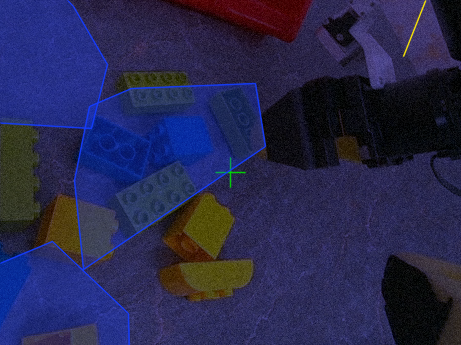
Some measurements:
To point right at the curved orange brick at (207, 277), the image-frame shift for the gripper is down.
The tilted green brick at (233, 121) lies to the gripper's right.
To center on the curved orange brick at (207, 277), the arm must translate right.
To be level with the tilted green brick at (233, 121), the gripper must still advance 261 millimetres.
